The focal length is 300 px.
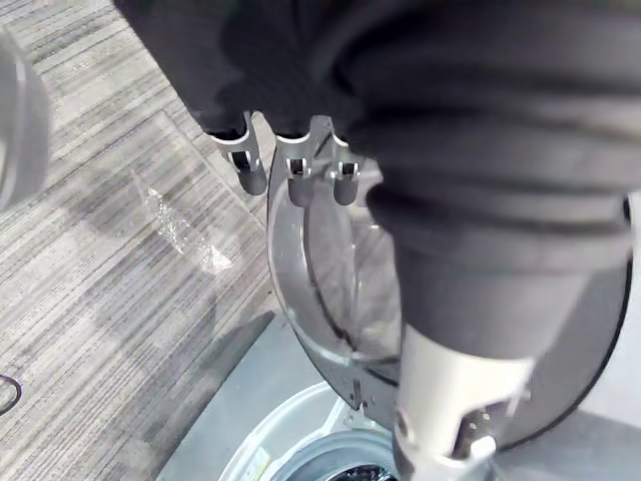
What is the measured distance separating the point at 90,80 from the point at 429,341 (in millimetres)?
702

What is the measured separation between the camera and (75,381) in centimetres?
51.3

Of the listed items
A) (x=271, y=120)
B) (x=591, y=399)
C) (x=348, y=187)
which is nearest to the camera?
(x=271, y=120)

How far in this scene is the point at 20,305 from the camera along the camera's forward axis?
0.468m

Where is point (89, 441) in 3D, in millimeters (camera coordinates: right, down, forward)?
(-421, 333, 524)

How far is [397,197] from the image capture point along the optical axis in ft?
0.200

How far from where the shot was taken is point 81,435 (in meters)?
0.517

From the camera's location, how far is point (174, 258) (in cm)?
60.8

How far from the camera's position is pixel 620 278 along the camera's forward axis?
0.593ft

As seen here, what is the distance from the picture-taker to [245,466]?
47.2 centimetres

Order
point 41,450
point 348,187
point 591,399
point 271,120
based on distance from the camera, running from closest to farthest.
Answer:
point 271,120 < point 348,187 < point 591,399 < point 41,450

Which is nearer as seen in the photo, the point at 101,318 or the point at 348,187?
the point at 348,187

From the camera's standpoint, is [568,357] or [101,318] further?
[101,318]

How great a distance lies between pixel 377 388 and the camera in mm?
364

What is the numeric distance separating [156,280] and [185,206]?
0.512 ft

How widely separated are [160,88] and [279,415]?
64.4 cm

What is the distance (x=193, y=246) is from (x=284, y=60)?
2.075ft

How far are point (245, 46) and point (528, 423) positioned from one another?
294 mm

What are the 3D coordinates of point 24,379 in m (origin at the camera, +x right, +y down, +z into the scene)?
(-0.485, 0.203, 0.471)

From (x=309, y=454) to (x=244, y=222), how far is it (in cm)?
47.6

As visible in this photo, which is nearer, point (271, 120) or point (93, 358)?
point (271, 120)

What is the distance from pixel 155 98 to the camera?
22.92 inches

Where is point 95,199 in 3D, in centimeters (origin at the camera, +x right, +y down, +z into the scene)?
(-41.0, -9.0, 52.7)
